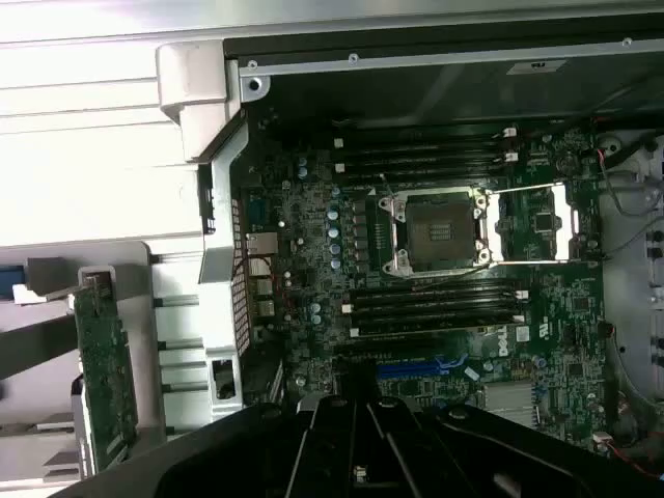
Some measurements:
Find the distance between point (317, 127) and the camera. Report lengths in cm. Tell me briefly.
Roughly 33 cm from the viewpoint.

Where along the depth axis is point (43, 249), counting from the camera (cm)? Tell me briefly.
Depth: 36 cm.

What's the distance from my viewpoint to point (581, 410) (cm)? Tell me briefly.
Depth: 36 cm.

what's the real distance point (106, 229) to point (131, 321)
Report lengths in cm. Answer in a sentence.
I get 9 cm.

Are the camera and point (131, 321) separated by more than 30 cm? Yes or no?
Yes

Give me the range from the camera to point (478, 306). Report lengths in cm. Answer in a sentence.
Point (478, 306) sits about 35 cm away.

